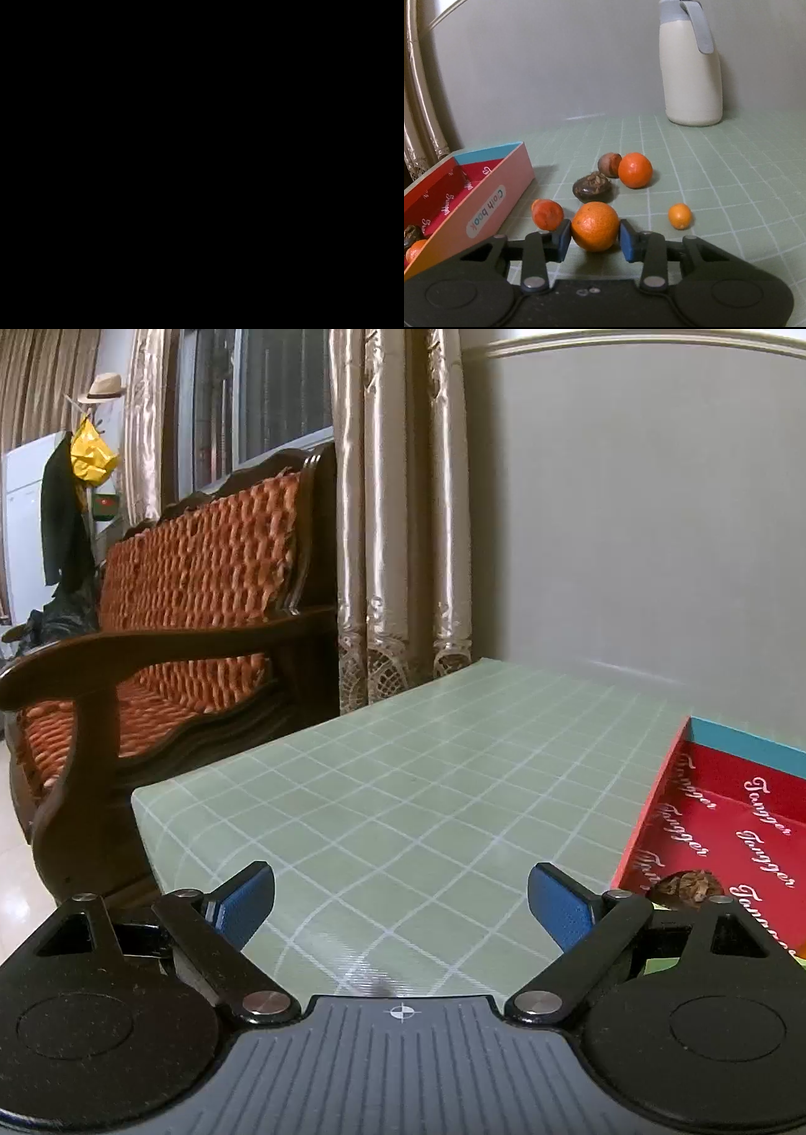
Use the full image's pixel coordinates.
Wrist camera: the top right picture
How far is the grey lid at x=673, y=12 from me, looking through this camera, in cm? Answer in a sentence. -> From where the picture was taken, the grey lid at x=673, y=12 is about 28.5 cm away.
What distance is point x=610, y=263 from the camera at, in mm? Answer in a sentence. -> Point x=610, y=263 appears at a camera distance of 142 mm.
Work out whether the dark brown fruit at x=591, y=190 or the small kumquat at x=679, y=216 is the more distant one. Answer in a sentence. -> Of the dark brown fruit at x=591, y=190 and the small kumquat at x=679, y=216, the one sitting further away is the dark brown fruit.
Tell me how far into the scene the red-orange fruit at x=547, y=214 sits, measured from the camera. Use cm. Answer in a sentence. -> From the viewpoint of this photo, the red-orange fruit at x=547, y=214 is 17.7 cm away.
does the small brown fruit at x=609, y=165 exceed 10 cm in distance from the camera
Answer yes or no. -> yes
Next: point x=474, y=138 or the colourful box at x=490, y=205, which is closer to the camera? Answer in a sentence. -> Point x=474, y=138 and the colourful box at x=490, y=205 differ in depth, and the closer of them is the colourful box at x=490, y=205.
